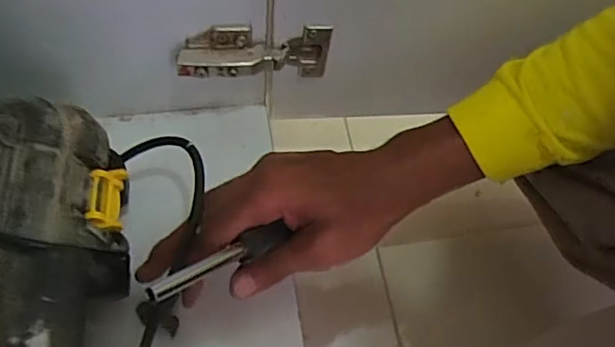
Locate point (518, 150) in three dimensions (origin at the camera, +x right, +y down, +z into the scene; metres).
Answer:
(0.137, -0.015, 0.366)

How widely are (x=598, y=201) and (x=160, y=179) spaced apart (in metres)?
0.340

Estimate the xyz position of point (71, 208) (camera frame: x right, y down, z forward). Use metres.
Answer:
(-0.147, 0.022, 0.363)

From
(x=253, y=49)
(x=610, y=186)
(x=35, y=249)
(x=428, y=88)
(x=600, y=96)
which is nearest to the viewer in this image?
(x=35, y=249)

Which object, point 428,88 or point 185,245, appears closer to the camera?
point 185,245

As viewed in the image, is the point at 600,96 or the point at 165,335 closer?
the point at 600,96

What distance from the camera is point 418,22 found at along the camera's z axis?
44.3cm

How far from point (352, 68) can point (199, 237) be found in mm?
206

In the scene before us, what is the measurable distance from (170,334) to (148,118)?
189mm

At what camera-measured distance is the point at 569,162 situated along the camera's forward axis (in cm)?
37.8

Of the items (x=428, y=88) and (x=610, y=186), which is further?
(x=428, y=88)

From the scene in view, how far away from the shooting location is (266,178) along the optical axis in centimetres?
36.1

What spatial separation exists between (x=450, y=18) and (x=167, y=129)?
0.843ft

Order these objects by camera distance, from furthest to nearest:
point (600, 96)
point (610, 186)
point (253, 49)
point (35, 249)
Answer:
1. point (253, 49)
2. point (610, 186)
3. point (600, 96)
4. point (35, 249)

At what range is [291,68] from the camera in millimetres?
476

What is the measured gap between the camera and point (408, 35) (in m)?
0.453

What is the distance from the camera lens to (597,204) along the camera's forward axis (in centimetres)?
41.1

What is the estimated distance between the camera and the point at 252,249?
1.215 ft

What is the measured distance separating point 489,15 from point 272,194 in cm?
22.8

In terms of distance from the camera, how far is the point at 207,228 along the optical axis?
0.358 meters

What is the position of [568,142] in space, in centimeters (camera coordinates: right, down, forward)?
(17.1, -2.0, 36.9)

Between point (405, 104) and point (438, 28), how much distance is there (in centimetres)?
9.2

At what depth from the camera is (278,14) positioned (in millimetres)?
427
